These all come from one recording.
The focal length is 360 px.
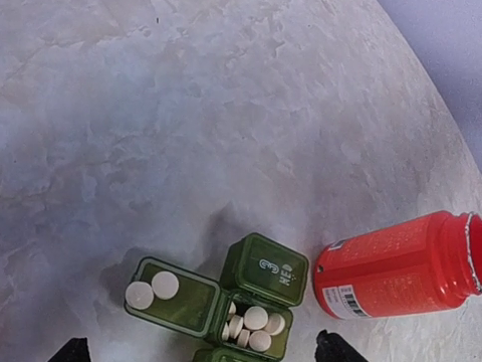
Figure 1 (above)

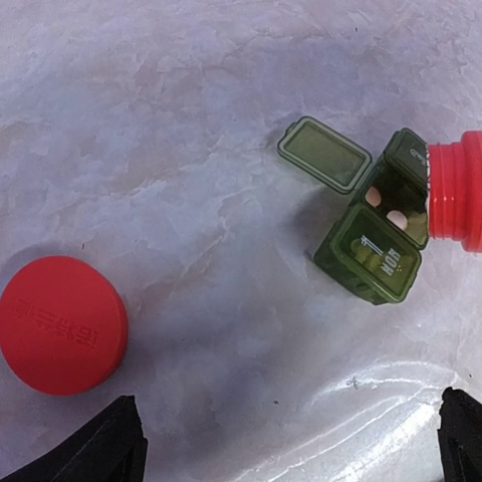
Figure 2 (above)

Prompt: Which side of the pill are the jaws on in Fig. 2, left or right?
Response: Left

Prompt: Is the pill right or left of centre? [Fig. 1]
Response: Left

